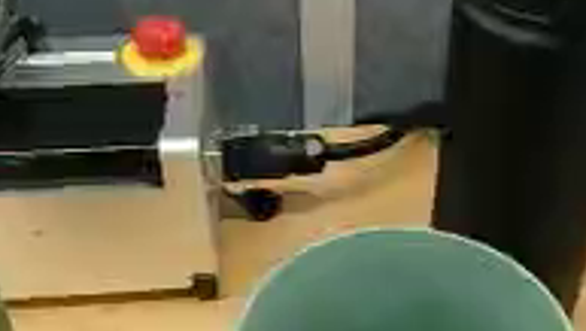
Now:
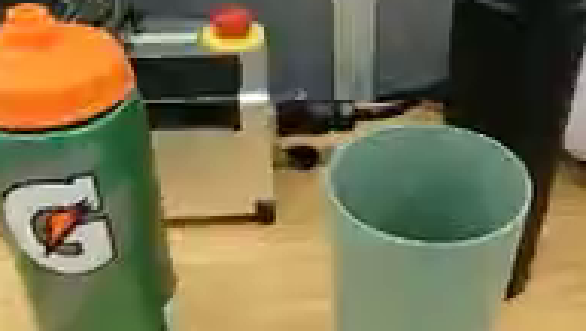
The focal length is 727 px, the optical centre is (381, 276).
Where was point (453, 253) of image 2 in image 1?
out of view
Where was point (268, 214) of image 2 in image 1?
[209, 288]
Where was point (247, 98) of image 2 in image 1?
[169, 146]
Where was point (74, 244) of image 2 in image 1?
out of view
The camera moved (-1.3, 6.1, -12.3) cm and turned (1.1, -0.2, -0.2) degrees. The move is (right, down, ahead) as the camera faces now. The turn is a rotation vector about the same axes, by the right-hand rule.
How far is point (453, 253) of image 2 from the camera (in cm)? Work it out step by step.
Match in image 1: out of view, so can't triangulate
Depth ≈ 27.4 cm
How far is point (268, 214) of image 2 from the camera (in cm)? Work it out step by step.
Match in image 1: (209, 288)
Lens distortion: small
Without the rotation = (209, 288) rotated by (-1.1, 0.2, 0.2) degrees = (212, 301)
Parallax in y = 301 − 214 = 87 px
Pixels from centre = 301 − 276 = 25 px
Depth = (focal length × move down − pixels from centre × move ahead) / parallax = (727 × 6.1 − 25 × (-12.3)) / 87 = (4434.7 − (-307.5)) / 87 = 4742.2 / 87 = 54.5 cm
